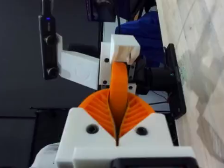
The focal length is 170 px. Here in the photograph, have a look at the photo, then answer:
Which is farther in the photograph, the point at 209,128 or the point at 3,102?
the point at 3,102

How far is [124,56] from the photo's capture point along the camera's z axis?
0.732ft

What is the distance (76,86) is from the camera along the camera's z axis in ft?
6.206

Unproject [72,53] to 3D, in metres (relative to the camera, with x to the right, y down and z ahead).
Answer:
(-0.075, -0.057, 0.322)

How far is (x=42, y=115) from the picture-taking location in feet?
5.466

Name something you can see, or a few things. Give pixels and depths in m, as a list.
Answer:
- wedge [118, 81]: 0.175 m

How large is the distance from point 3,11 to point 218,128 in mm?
2749

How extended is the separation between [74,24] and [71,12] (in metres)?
0.232

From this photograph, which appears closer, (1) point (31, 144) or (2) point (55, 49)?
(2) point (55, 49)

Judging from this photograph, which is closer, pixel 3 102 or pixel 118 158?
pixel 118 158

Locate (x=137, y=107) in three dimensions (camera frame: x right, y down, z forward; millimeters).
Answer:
(26, 23, 169)

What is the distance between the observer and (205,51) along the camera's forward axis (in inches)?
12.30

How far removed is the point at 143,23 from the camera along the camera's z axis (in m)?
1.463

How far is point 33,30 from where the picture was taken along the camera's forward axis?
7.037 ft

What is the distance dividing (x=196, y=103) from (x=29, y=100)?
181.7cm

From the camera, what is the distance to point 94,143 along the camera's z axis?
0.127 metres

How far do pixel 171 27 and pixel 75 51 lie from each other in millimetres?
290

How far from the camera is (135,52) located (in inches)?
8.71
